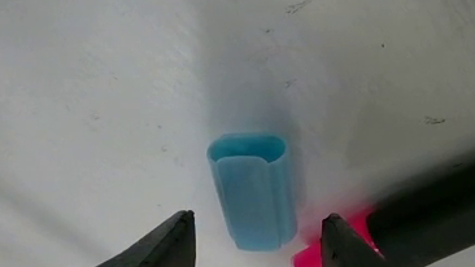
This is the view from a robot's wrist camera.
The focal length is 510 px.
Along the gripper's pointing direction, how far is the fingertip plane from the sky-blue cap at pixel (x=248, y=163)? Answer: 0.006 meters
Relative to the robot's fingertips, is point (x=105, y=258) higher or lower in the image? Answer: lower
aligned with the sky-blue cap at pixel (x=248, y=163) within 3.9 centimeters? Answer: yep
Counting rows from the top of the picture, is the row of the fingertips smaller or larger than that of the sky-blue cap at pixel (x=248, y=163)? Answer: larger
